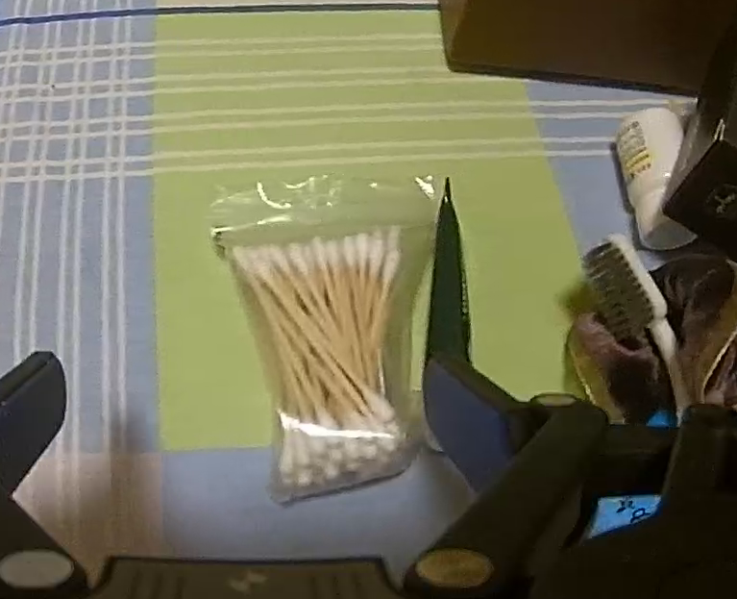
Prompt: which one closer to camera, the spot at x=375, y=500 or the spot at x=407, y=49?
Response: The spot at x=375, y=500, by the look of it.

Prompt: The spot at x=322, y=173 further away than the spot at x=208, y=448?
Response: yes

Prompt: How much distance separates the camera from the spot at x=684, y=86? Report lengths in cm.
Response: It's 28.0 centimetres away.

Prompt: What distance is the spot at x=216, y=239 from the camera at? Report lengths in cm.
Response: Maybe 23.4 centimetres.

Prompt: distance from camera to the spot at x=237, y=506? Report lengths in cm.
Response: Its depth is about 20.4 centimetres.

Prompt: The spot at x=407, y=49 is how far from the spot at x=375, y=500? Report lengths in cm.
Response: Somewhere around 17.2 centimetres.

